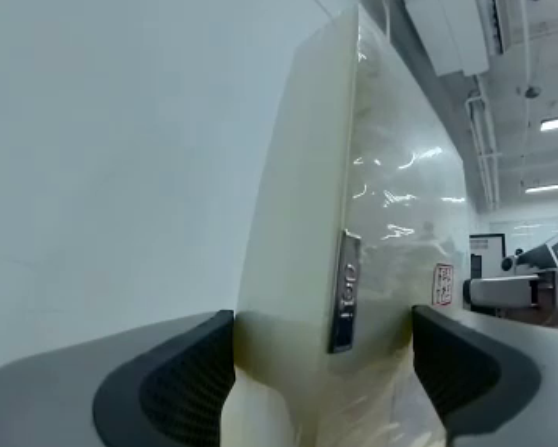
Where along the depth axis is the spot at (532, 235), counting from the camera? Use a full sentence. In camera coordinates, the spot at (532, 235) has a depth of 335.5 centimetres.
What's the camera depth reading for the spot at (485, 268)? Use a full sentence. From where the picture was taken, the spot at (485, 268) is about 74.9 centimetres away.
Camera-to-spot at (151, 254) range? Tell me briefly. The scene depth at the spot at (151, 254) is 43.2 centimetres.
